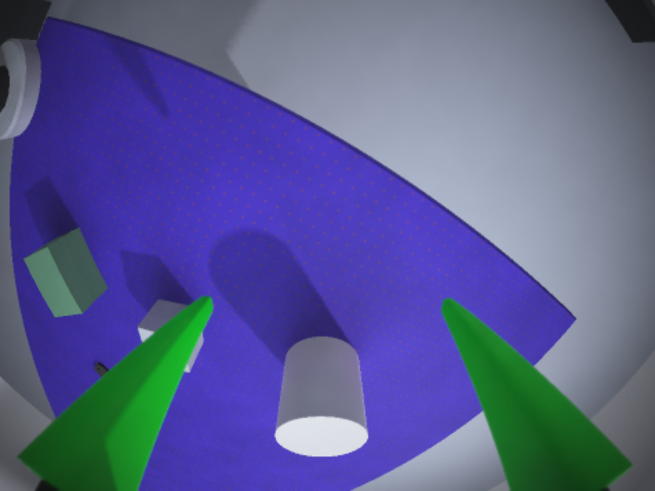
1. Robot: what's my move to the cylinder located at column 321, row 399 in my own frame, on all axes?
left: 3 millimeters, down: 78 millimeters, forward: 12 millimeters
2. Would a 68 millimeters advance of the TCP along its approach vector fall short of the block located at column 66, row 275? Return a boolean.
false
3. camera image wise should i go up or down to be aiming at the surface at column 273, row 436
down
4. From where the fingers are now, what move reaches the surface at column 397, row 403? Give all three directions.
right: 71 millimeters, down: 173 millimeters, forward: 76 millimeters
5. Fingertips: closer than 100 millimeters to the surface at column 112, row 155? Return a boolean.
false
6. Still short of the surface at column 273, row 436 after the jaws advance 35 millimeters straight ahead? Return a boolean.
true
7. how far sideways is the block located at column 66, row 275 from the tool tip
left: 194 millimeters
